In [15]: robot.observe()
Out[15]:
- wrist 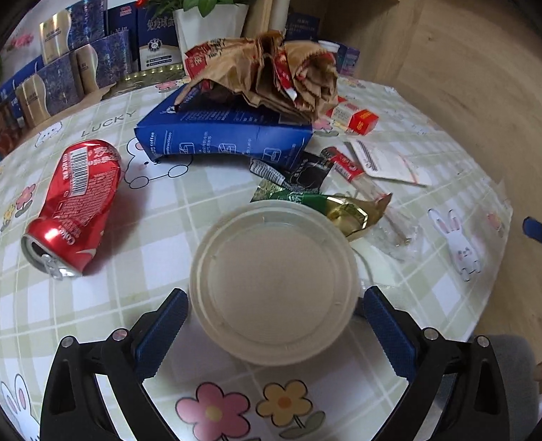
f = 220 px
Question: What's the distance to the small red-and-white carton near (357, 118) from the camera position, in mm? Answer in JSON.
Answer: {"answer_mm": 261}

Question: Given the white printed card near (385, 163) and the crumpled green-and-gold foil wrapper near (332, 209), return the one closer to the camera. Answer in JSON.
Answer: {"answer": "crumpled green-and-gold foil wrapper"}

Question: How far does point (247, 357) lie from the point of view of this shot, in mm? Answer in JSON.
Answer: {"answer_mm": 101}

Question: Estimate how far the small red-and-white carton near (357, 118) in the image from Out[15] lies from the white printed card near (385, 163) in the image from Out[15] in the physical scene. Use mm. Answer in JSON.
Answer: {"answer_mm": 89}

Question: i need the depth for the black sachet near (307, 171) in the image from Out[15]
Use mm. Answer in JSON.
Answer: {"answer_mm": 179}

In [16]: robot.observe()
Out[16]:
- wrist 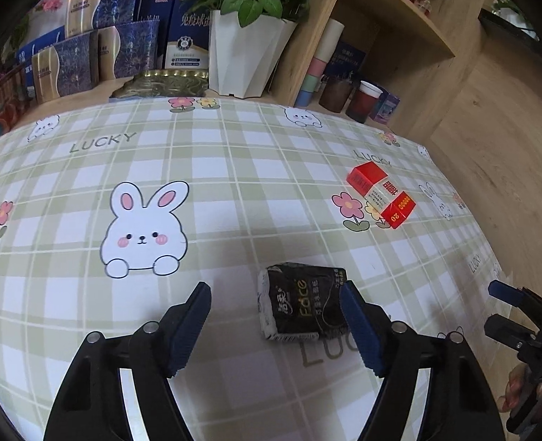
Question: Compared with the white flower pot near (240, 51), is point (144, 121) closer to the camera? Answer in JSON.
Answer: {"answer": true}

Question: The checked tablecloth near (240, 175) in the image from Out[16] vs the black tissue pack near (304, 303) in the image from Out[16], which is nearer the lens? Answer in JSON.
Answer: {"answer": "black tissue pack"}

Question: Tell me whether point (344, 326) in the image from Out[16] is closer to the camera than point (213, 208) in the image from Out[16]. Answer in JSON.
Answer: {"answer": true}

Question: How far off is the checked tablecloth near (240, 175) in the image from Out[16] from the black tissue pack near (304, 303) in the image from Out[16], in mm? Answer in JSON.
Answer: {"answer_mm": 137}

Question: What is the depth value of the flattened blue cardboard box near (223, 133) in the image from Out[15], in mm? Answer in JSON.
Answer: {"answer_mm": 149}

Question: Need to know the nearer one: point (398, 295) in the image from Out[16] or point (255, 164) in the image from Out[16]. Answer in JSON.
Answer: {"answer": "point (398, 295) in the image from Out[16]"}

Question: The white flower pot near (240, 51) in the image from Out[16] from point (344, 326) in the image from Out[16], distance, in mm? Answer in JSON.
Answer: {"answer_mm": 431}

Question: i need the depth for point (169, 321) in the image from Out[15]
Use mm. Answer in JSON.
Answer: {"answer_mm": 86}

